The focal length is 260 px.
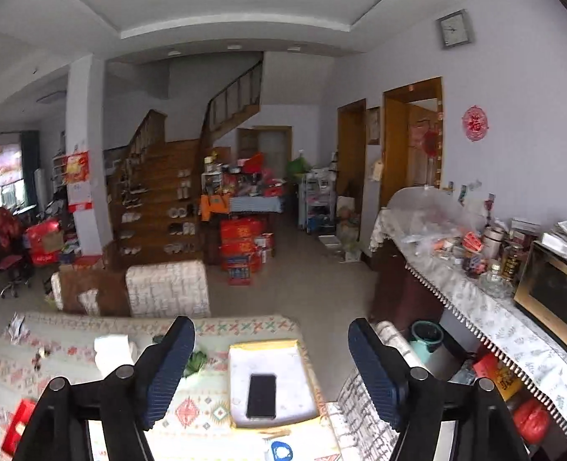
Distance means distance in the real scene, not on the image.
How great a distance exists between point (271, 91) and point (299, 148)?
1281 mm

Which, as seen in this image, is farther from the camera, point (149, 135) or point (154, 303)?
point (149, 135)

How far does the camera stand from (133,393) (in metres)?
0.06

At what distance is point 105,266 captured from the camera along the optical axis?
2.36m

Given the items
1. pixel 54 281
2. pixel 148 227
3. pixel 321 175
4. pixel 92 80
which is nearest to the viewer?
pixel 54 281

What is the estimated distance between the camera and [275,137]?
485.2 cm

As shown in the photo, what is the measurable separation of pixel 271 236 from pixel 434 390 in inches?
127.93

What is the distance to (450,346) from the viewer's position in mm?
1575

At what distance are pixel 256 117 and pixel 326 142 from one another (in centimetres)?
145.8

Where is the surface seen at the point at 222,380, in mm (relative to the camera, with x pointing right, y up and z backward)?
(-179, -445, -654)

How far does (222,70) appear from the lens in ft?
14.46

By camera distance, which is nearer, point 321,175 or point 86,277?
point 86,277

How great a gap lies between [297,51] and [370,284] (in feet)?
11.53

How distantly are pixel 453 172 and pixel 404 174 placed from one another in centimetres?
110.2

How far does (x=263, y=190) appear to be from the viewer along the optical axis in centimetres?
310.6

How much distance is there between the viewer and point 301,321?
2.08 m

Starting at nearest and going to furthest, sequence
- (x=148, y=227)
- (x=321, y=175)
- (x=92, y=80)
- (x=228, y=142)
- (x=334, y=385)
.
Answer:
1. (x=334, y=385)
2. (x=92, y=80)
3. (x=148, y=227)
4. (x=321, y=175)
5. (x=228, y=142)

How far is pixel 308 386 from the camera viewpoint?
0.63 m

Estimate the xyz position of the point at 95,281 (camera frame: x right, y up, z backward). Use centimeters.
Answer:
(-94.5, -23.9, -100.9)

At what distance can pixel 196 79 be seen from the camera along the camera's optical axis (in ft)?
14.51

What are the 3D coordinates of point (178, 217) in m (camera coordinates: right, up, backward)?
(-1.427, 0.191, -3.290)

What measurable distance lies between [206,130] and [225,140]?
774 mm

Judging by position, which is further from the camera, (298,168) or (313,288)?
(298,168)
